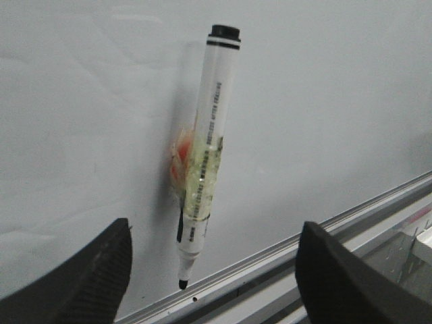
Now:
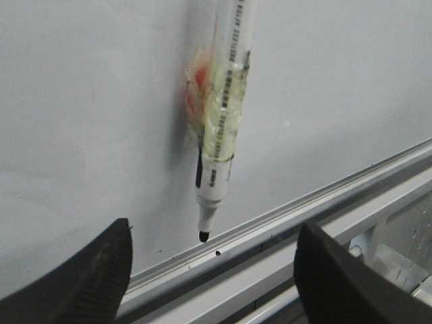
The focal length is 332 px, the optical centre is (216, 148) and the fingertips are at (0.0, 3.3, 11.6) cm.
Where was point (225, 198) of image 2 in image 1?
[202, 250]
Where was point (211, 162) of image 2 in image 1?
[191, 221]
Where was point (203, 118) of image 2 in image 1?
[185, 185]
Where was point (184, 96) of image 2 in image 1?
[169, 167]
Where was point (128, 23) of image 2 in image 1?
[126, 114]
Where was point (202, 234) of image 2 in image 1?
[181, 282]
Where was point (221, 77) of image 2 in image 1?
[199, 156]
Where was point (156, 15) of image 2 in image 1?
[148, 107]
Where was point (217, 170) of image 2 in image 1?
[195, 228]
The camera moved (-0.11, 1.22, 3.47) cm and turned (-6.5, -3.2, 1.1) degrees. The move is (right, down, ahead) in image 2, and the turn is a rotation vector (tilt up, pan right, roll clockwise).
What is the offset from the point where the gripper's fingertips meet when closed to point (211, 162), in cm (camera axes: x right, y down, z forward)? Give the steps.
Same point in image 1: (191, 221)
Lens distortion: small
With the camera's turn undone = (191, 221) rotated by (6.5, 3.2, -1.1) degrees = (211, 182)
Disparity in y = 182 - 162 = 20 px
Pixels from centre = 182 - 148 = 34 px
Depth = (focal length * move down - pixels from centre * move ahead) / disparity = (332 * 1.22 - 34 * 3.47) / 20 = (405.04 - 117.98) / 20 = 287.06 / 20 = 14.4 cm
Right of the camera = (x - centre x) * depth / focal length = (211 - 216) * 14.4 / 332 = -0.2 cm
Down from the camera = (y - centre y) * depth / focal length = (162 - 148) * 14.4 / 332 = 0.6 cm
Offset = (right, down, depth) - fingertips = (-0.2, 0.6, 14.4) - (0.0, 3.3, 11.6) = (-0.2, -2.7, 2.8) cm
Is that point where the fingertips would close? no
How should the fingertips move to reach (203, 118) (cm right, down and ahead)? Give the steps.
Same point in image 1: (185, 185)
Lens distortion: small
With the camera's turn undone = (185, 185) rotated by (6.5, 3.2, -1.1) degrees = (204, 148)
Disparity in y = 148 - 118 = 30 px
Pixels from centre = 148 - 148 = 0 px
Depth = (focal length * move down - pixels from centre * move ahead) / disparity = (332 * 1.22 - 0 * 3.47) / 30 = (405.04 - 0) / 30 = 405.04 / 30 = 13.5 cm
Right of the camera = (x - centre x) * depth / focal length = (203 - 216) * 13.5 / 332 = -0.5 cm
Down from the camera = (y - centre y) * depth / focal length = (118 - 148) * 13.5 / 332 = -1.2 cm
Offset = (right, down, depth) - fingertips = (-0.5, -1.2, 13.5) - (0.0, 3.3, 11.6) = (-0.5, -4.5, 1.9) cm
Is that point where the fingertips would close? no
